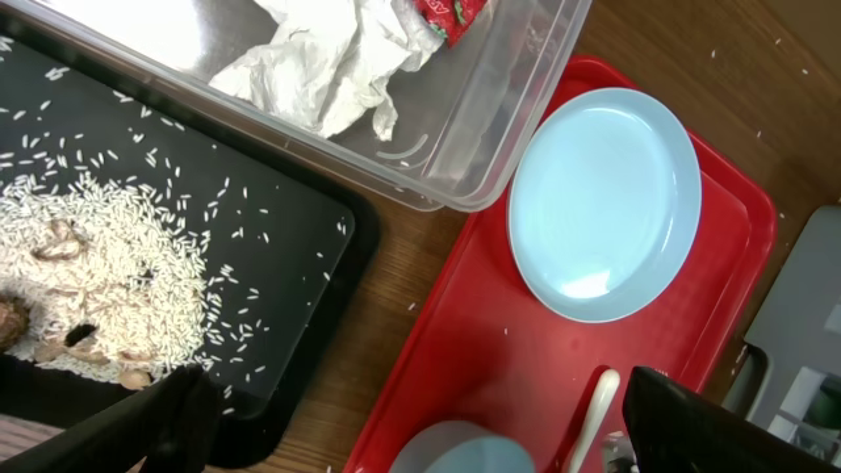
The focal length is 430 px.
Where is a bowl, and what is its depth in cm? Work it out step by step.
Location: (606, 191)
Edges: (553, 310), (657, 101)
Size in pixels = sqrt((657 - 553)^2 + (310 - 101)^2) = 233 px
Real size: about 18.6 cm
Distance = focal length * real size / size in pixels = 430 * 18.6 / 233 = 34.3 cm
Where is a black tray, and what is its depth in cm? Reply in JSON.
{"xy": [308, 202], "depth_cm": 28.4}
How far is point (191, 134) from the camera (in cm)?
25.7
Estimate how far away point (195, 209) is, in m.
0.26
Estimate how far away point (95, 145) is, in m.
0.24
